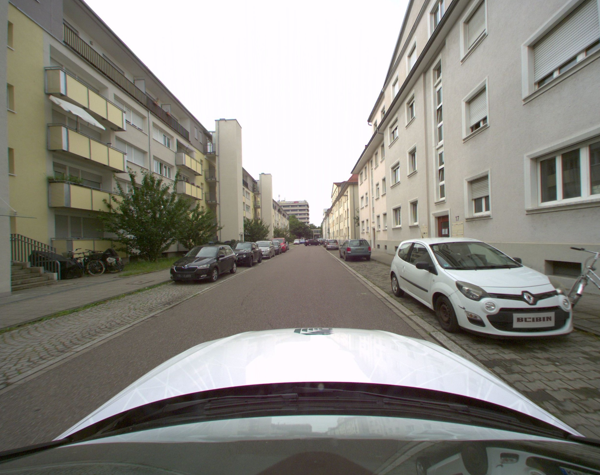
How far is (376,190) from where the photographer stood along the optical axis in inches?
915

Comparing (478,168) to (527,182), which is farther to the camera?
(478,168)

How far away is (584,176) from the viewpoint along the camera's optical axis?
17.0ft

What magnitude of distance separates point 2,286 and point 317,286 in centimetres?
902

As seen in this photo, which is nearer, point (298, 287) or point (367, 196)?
point (298, 287)

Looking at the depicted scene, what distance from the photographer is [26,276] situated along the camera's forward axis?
29.1 ft

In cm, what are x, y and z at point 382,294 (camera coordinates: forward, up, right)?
(621, -151, 223)

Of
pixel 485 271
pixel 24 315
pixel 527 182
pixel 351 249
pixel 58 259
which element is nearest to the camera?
pixel 485 271

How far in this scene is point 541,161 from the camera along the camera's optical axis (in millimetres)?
6293

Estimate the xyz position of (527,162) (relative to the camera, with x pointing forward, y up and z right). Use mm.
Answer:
(6385, 2072, 6433)

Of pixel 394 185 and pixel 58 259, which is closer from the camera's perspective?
pixel 58 259

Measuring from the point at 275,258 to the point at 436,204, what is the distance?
13467mm

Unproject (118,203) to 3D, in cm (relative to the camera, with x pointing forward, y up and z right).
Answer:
(1470, 198, -1088)

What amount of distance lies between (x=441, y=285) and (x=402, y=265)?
1.69m

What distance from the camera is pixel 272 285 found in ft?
26.6

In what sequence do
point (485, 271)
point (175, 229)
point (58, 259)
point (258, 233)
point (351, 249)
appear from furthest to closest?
point (258, 233) → point (175, 229) → point (351, 249) → point (58, 259) → point (485, 271)

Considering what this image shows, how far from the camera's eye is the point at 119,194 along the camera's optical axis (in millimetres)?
13887

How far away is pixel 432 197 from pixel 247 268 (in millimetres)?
11124

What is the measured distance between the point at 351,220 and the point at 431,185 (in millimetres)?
26190

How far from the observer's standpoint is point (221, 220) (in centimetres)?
2926

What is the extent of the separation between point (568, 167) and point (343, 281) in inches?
267

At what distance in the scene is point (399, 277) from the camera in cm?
577

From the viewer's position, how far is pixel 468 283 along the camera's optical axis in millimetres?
3429
